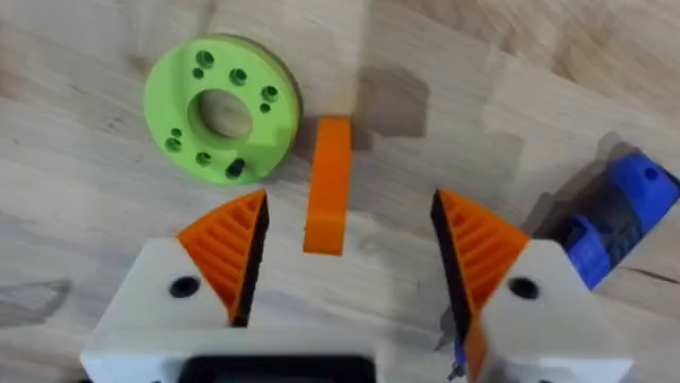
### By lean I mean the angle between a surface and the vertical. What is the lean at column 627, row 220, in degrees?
73 degrees

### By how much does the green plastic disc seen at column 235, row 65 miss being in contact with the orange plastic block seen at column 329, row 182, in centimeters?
1.2 cm

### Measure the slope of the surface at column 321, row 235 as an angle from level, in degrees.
9 degrees

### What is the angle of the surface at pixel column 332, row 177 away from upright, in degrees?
18 degrees

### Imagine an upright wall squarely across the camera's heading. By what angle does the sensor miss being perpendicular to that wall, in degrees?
30 degrees

